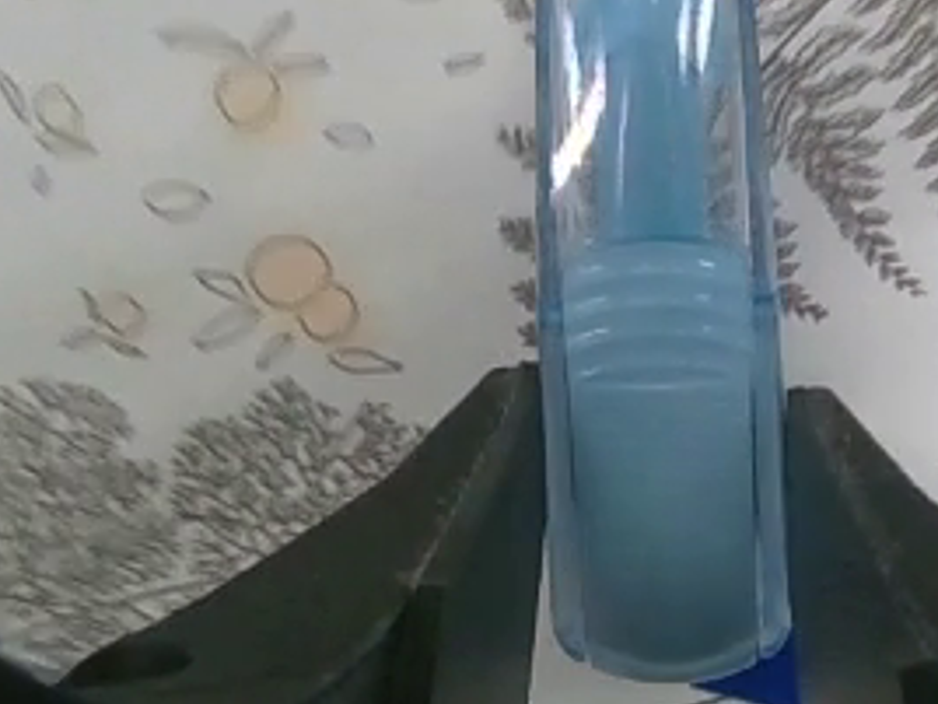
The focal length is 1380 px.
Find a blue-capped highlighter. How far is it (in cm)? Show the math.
Position in the image: (659, 313)
Endpoints: (540, 275), (771, 264)
Size in the image = √((771 − 540)² + (275 − 264)²) = 231 px
True size ≈ 2.3 cm
Depth = focal length × true size ÷ size in the image = 1380 × 2.3 ÷ 231 = 13.7 cm
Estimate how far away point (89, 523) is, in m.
0.193
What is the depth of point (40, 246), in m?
0.187
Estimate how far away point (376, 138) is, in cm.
18.1
